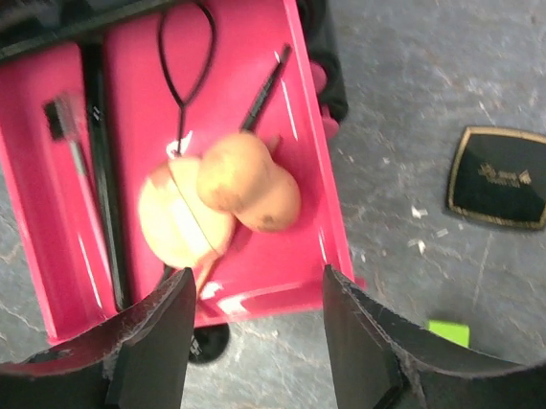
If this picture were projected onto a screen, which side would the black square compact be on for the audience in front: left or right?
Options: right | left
right

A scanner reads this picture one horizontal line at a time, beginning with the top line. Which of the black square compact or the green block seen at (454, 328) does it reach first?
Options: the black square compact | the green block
the black square compact

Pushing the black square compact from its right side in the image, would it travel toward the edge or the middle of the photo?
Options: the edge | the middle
the middle

